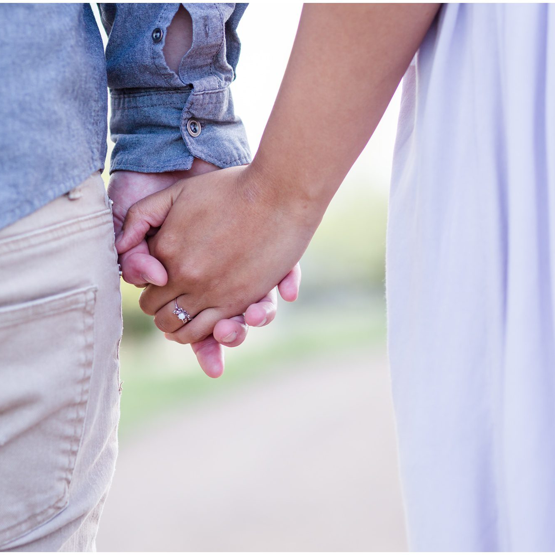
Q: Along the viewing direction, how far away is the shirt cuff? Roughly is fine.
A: Maybe 67 centimeters.
